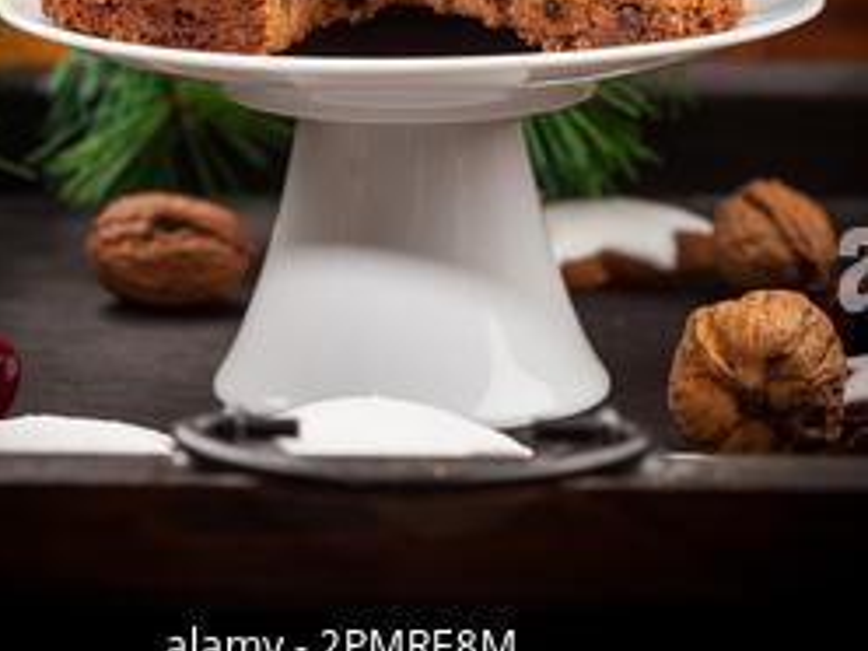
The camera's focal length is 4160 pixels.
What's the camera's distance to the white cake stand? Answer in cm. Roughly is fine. about 101 centimetres
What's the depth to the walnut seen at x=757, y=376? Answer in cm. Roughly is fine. about 96 centimetres
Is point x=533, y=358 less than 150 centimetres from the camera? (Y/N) Y
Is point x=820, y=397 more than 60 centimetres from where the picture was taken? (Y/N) Y
